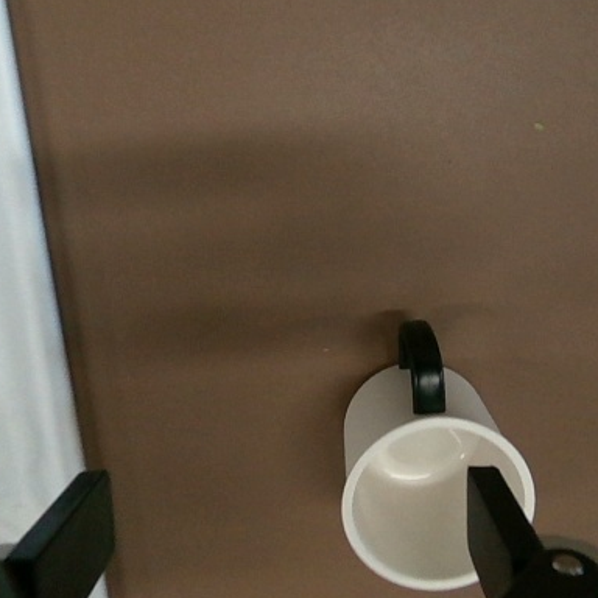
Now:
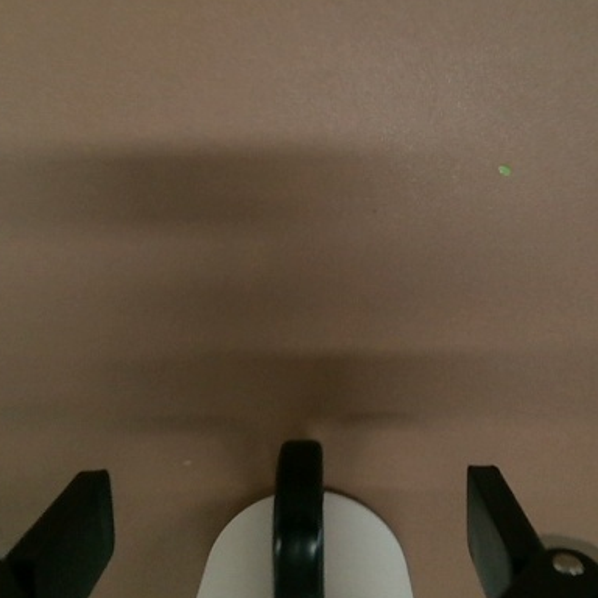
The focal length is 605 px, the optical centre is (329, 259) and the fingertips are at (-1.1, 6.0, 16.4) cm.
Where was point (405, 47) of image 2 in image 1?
[439, 33]
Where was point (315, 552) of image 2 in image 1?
[438, 381]
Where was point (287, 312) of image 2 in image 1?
[388, 239]
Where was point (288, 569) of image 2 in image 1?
[421, 392]
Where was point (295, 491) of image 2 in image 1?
[419, 347]
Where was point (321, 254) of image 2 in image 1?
[408, 196]
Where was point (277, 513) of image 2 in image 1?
[410, 361]
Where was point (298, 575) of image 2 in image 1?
[427, 395]
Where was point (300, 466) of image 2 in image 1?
[420, 333]
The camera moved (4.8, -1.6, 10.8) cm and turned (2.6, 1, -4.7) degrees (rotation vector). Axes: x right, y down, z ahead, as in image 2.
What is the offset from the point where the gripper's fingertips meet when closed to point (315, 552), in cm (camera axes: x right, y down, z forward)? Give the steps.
In image 1: (438, 381)
Lens distortion: small
With the camera's turn undone = (438, 381) rotated by (-2.6, -1, 4.7) degrees = (417, 418)
Disparity in y = 418 - 552 = -134 px
Pixels from centre = 418 - 259 = 159 px
Depth = (focal length * move down - pixels from centre * move ahead) / disparity = (605 * (-1.6) - 159 * 10.8) / (-134) = (-968 - 1717.2) / (-134) = -2685.2 / (-134) = 20.0 cm
Right of the camera = (x - centre x) * depth / focal length = (315 - 329) * 20.0 / 605 = -0.5 cm
Down from the camera = (y - centre y) * depth / focal length = (552 - 259) * 20.0 / 605 = 9.7 cm
From the fingertips = (right, down, depth) - fingertips = (-0.5, 9.7, 20.0) - (-1.1, 6.0, 16.4) = (0.6, 3.7, 3.6) cm
If I closed now, would that point be between the fingertips? no
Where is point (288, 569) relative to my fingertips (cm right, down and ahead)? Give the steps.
In image 1: (421, 392)
Lens distortion: small
With the camera's turn undone = (421, 392) rotated by (-2.6, -1, 4.7) degrees = (399, 427)
Disparity in y = 427 - 569 = -142 px
Pixels from centre = 427 - 259 = 168 px
Depth = (focal length * move down - pixels from centre * move ahead) / disparity = (605 * (-1.6) - 168 * 10.8) / (-142) = (-968 - 1814.4) / (-142) = -2782.4 / (-142) = 19.6 cm
Right of the camera = (x - centre x) * depth / focal length = (288 - 329) * 19.6 / 605 = -1.3 cm
Down from the camera = (y - centre y) * depth / focal length = (569 - 259) * 19.6 / 605 = 10.0 cm
From the fingertips = (right, down, depth) - fingertips = (-1.3, 10.0, 19.6) - (-1.1, 6.0, 16.4) = (-0.2, 4.0, 3.2) cm
If I closed now, would that point be between the fingertips? no
